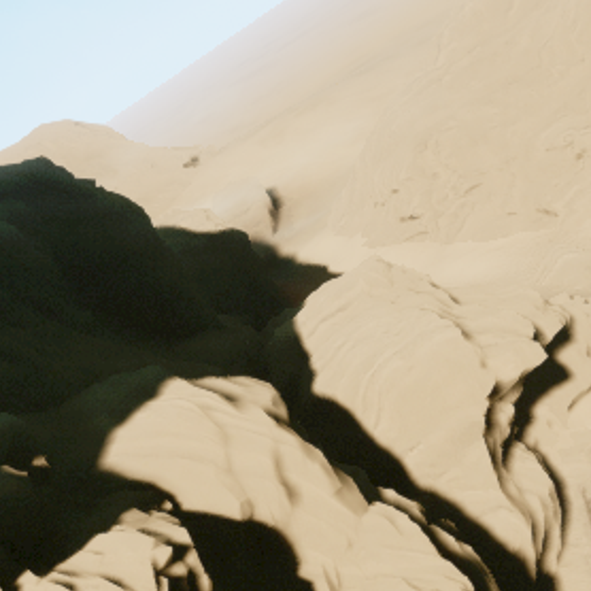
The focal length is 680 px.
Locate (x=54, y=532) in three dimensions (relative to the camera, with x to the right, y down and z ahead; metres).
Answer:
(-6.35, 6.17, 17.24)

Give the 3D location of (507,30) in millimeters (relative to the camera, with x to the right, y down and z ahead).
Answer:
(16410, -21518, 57890)

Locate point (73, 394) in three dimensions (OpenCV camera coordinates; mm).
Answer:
(-8653, 3796, 25354)

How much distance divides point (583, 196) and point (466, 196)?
838cm

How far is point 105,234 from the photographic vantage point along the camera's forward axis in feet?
137

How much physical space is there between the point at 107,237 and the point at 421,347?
21006mm

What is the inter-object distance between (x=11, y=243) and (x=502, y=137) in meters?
37.9

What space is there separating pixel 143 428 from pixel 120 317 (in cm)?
1813

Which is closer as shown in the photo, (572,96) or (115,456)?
(115,456)

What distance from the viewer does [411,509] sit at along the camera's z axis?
2559 centimetres

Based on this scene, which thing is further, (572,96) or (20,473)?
(572,96)

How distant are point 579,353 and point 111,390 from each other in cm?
2586

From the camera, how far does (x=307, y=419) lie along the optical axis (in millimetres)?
36373

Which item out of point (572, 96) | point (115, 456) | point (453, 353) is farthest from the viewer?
point (572, 96)

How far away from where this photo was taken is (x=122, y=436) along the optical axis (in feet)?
72.4

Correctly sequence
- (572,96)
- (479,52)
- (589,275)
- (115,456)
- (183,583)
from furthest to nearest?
(479,52), (572,96), (589,275), (115,456), (183,583)

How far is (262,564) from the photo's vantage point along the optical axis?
20955 millimetres

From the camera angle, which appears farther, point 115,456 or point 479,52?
point 479,52

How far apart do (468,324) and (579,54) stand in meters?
31.8

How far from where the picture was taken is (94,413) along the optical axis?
23199mm

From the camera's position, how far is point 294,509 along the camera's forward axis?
73.5 feet

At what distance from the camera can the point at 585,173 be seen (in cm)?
5353

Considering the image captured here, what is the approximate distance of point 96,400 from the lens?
23917 mm
